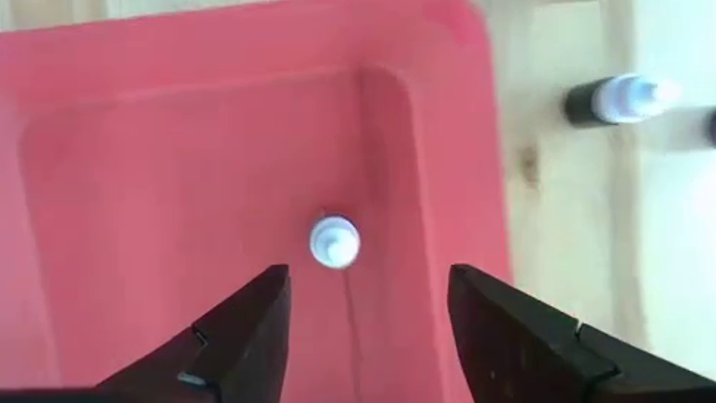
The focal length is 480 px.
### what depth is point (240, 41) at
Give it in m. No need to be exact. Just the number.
0.19

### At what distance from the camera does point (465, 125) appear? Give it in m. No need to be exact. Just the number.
0.21

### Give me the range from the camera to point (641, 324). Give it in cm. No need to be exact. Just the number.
22

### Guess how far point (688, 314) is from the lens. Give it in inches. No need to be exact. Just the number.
9

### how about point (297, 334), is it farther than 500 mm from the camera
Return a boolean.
false

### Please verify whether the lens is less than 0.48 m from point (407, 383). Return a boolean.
true

